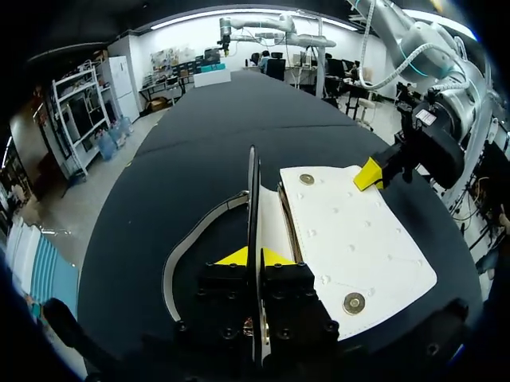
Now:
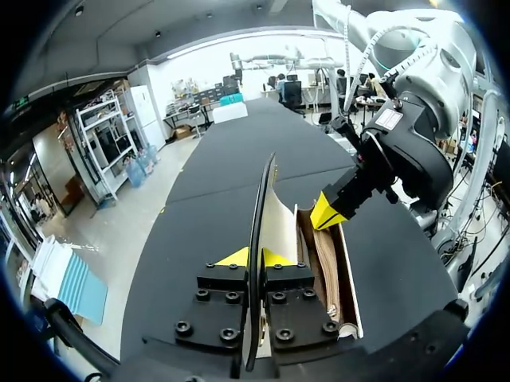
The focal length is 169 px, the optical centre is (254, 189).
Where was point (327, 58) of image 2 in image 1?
[319, 36]
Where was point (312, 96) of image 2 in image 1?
[295, 76]
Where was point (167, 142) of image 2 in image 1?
[141, 115]
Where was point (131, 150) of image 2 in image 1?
[104, 122]
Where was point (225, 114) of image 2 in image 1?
[206, 79]
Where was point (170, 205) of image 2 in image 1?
[138, 156]
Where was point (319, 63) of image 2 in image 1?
[310, 39]
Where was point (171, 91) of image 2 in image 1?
[150, 62]
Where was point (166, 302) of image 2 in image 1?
[127, 285]
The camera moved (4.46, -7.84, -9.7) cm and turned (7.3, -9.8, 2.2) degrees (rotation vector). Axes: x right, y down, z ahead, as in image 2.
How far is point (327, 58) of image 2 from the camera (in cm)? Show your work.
Match in image 1: (319, 36)
Lens distortion: too large to triangulate
Estimated depth ≈ 132.6 cm
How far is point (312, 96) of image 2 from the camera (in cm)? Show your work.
Match in image 1: (295, 76)
Lens distortion: too large to triangulate
Estimated depth ≈ 434.9 cm
